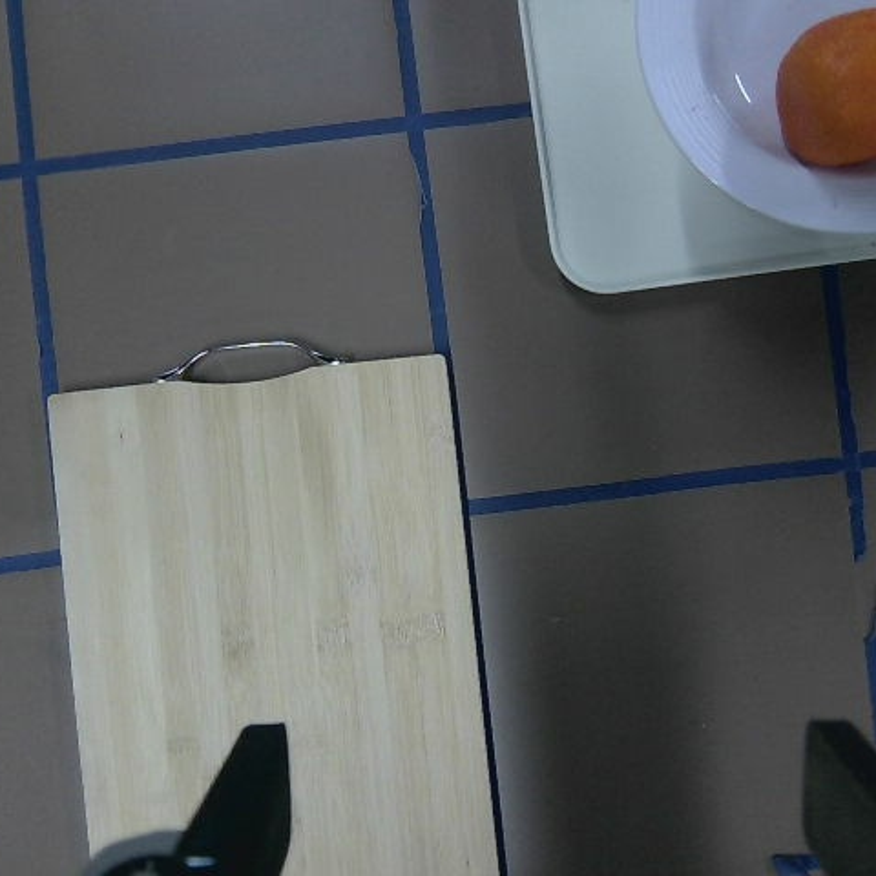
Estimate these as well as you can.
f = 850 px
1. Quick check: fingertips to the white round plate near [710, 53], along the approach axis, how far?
333 mm.
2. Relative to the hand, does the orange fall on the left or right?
Right.
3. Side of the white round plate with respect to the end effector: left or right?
Right.
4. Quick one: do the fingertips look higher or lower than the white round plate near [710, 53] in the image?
Lower.
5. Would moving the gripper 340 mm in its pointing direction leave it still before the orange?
No.
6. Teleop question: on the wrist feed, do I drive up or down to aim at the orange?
Up.
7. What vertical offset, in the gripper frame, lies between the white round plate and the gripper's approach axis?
Up by 234 mm.
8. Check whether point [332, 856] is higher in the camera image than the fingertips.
No.
